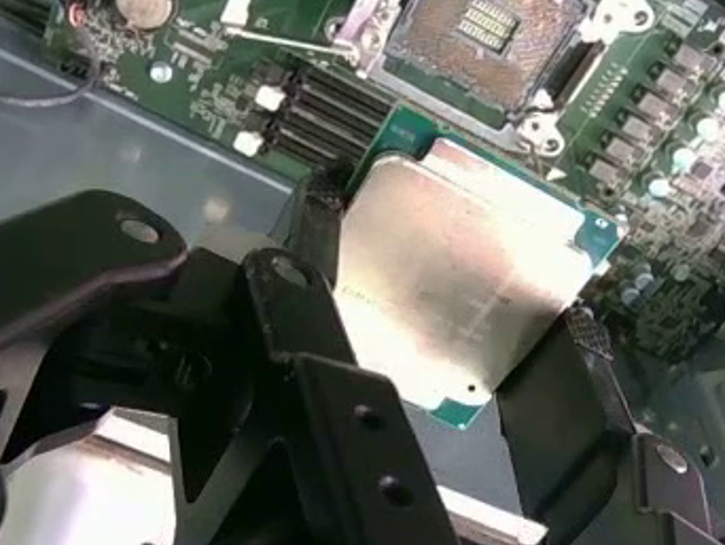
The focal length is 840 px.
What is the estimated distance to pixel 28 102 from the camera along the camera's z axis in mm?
293

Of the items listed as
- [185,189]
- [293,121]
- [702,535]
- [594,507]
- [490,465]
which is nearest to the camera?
[702,535]

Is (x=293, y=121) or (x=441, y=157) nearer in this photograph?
(x=441, y=157)

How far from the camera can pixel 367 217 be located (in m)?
0.143

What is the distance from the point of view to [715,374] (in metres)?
0.329

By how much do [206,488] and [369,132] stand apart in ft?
0.794

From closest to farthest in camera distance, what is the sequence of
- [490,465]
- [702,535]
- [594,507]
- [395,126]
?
[702,535]
[594,507]
[395,126]
[490,465]

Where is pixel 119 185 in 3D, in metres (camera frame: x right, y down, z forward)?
(-0.082, -0.029, 0.289)

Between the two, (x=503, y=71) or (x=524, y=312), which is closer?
(x=524, y=312)

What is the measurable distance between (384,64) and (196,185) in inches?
3.27

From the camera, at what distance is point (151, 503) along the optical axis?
0.460 metres

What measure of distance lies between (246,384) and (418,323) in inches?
2.11

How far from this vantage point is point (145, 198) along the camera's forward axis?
0.292 m

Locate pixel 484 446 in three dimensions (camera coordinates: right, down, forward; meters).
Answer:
(0.041, 0.058, 0.277)

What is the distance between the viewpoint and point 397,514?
77 mm

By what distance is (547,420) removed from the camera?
14.3cm

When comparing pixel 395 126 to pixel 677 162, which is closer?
pixel 395 126

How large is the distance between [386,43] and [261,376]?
23.3 centimetres

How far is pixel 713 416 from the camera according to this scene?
0.312 meters

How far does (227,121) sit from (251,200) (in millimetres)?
35

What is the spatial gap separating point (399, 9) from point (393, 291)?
18.2 centimetres

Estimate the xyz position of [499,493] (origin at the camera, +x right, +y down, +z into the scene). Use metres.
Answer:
(0.043, 0.069, 0.259)

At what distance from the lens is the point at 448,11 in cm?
30.4
